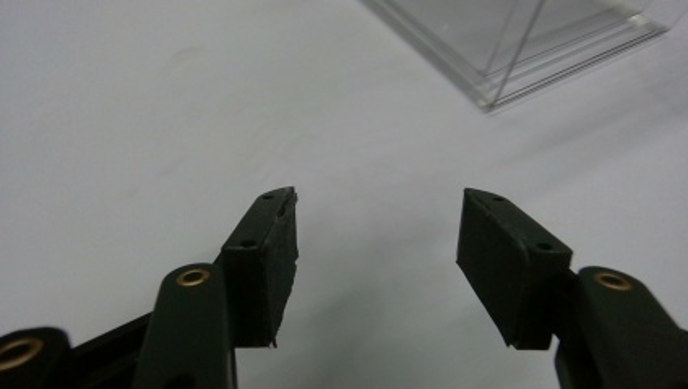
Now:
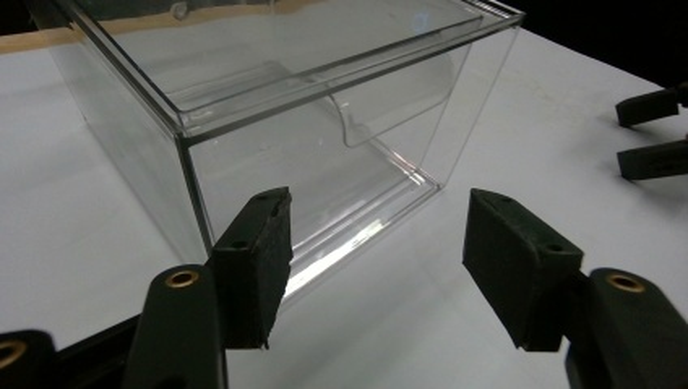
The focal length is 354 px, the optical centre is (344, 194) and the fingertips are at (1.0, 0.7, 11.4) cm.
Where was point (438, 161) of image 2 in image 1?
[665, 9]
